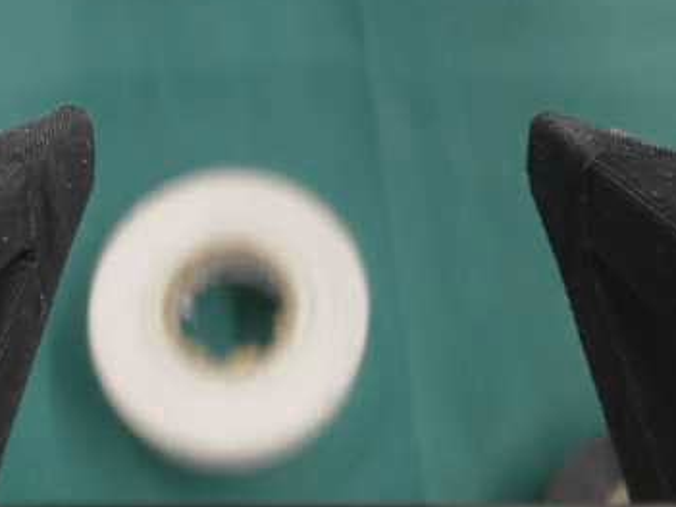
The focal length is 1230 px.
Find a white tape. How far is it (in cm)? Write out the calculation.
Position in the image: (243, 224)
Edges: (92, 285), (361, 352)
Span in the image = sqrt((361 - 92)**2 + (352 - 285)**2) = 277 px
Real span ~ 7.7 cm
Distance = focal length * real span / span in the image = 1230 * 7.7 / 277 = 34.2 cm
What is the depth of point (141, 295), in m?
0.339
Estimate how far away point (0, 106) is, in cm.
38.6
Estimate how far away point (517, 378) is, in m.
0.349
